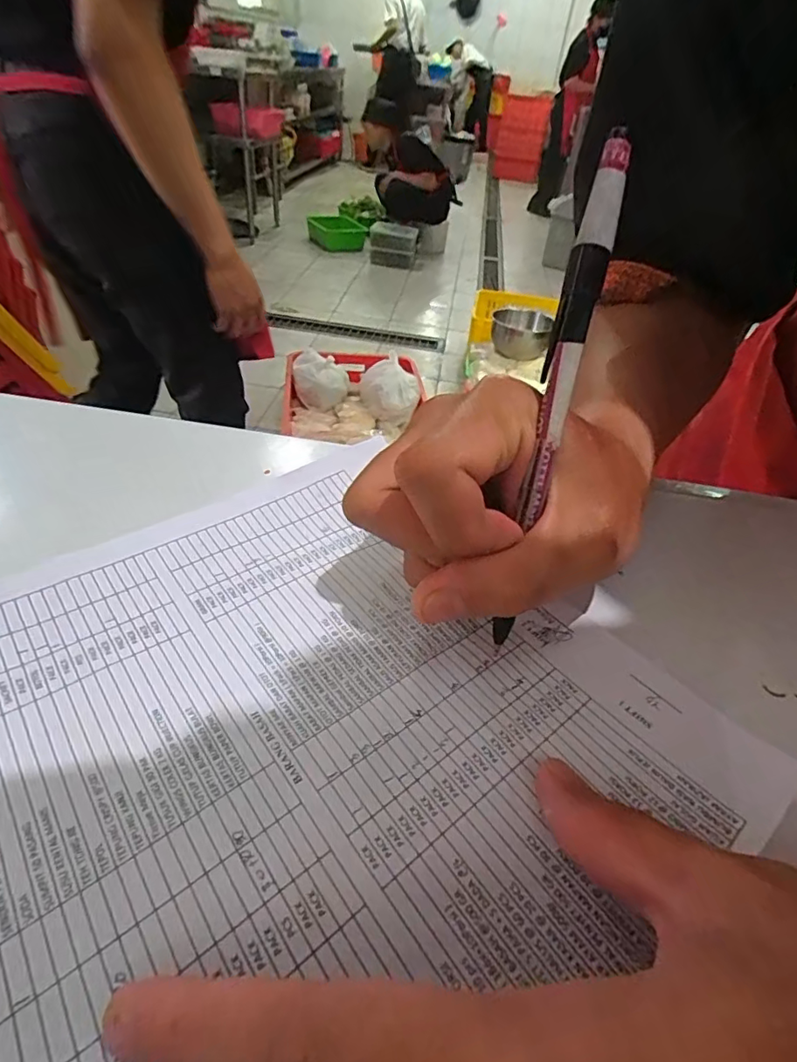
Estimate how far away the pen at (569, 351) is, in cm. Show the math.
Opposite edges: (621, 128), (521, 528)
True size across the view ≈ 12.6 cm
Size in pixels = √((621 - 521)² + (528 - 128)²) = 412 px
Focal length ≈ 530 px
Depth = focal length × true size / size in pixels = 530 × 12.6 / 412 = 16.2 cm
